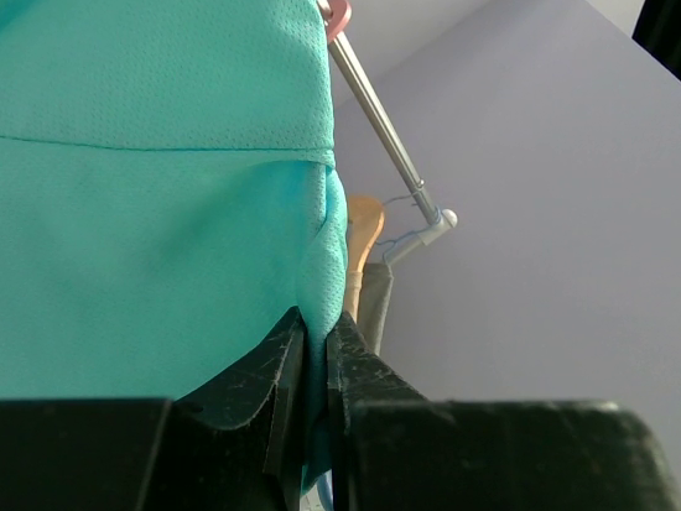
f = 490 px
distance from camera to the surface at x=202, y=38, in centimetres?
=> 14.1cm
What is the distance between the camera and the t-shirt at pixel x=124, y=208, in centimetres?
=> 14.4cm
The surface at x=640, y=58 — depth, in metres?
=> 0.741m
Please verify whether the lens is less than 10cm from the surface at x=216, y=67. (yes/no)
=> No
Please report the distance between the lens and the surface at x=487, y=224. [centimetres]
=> 73.8cm
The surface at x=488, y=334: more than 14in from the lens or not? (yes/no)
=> Yes
